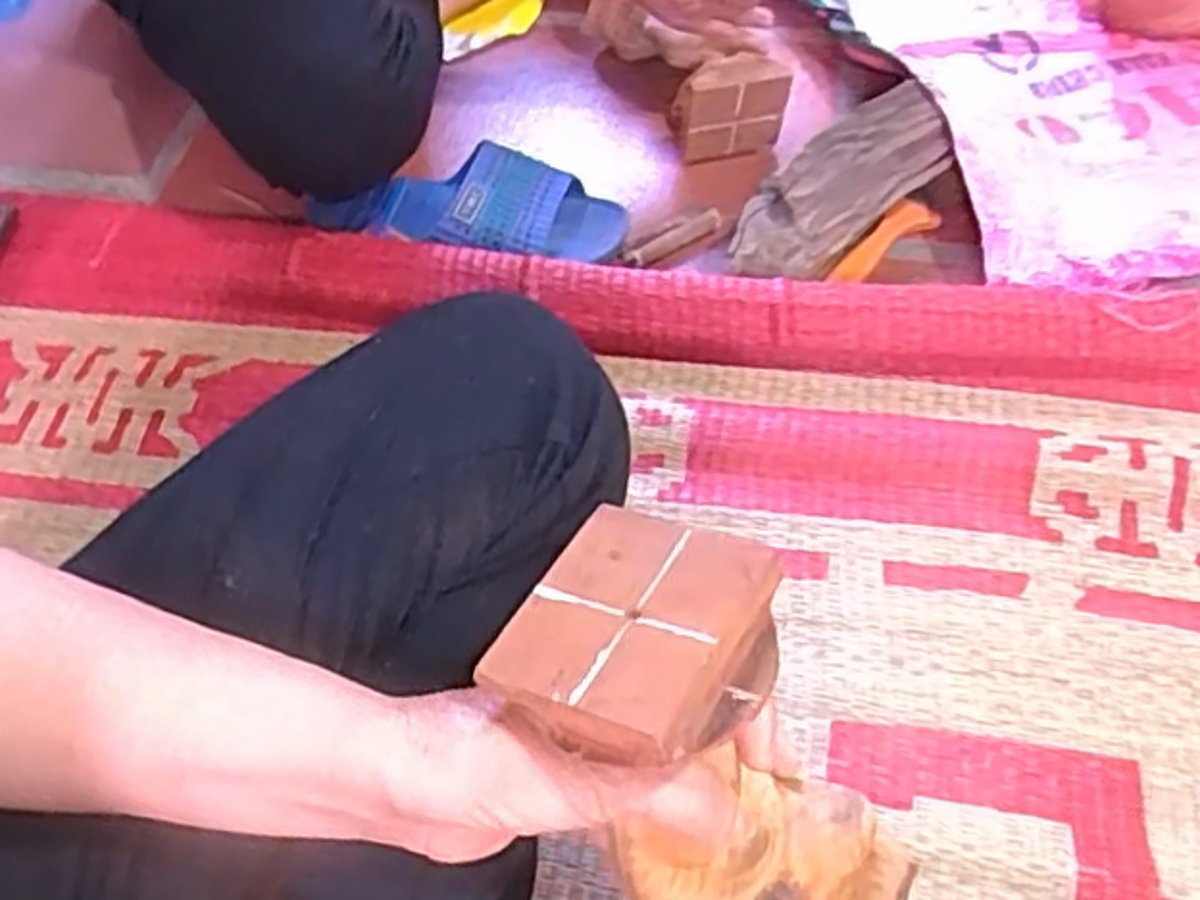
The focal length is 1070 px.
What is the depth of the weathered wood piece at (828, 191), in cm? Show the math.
Edge pixels: (738, 273), (937, 104)
True size ~ 17.1 cm
Size in pixels = sqrt((937 - 738)**2 + (273 - 104)**2) = 261 px
Distance from the camera = focal length * true size / size in pixels = 1070 * 17.1 / 261 = 70.1 cm
